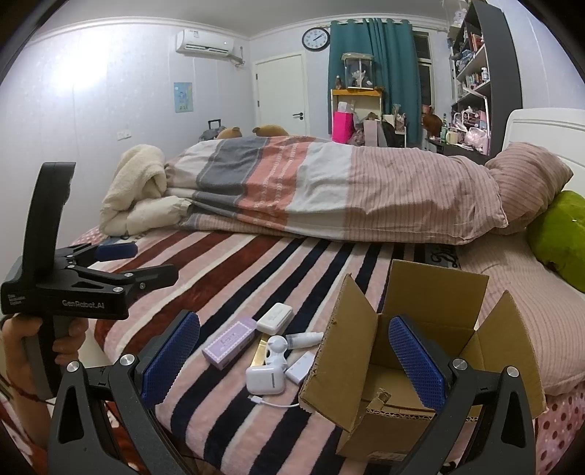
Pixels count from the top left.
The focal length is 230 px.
depth of the surface at (357,85): 83.1 inches
open cardboard box (x, y): (380,348)
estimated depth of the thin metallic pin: thin metallic pin not visible
the surface at (249,117) → the purple box @ (229,341) length: 140.9 inches
